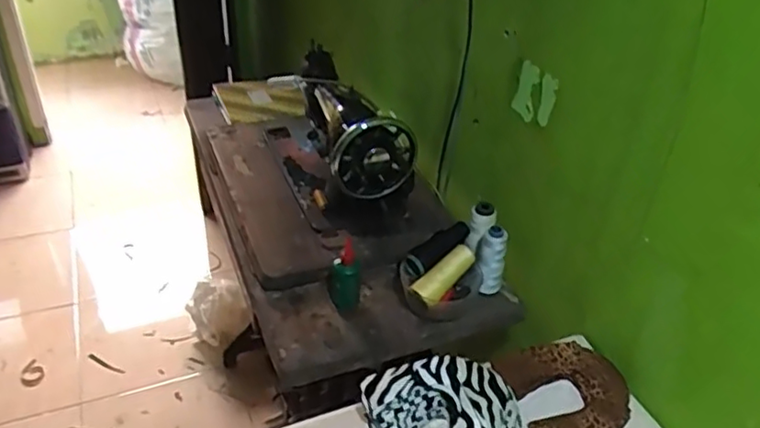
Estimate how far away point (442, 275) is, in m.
0.934
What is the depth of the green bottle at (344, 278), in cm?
94.9
